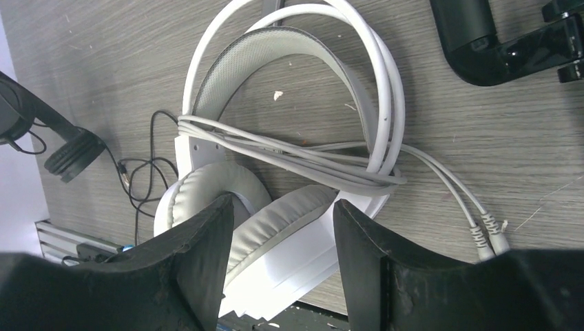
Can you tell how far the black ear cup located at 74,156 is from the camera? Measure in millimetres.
roughly 344mm
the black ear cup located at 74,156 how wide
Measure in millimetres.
roughly 33mm
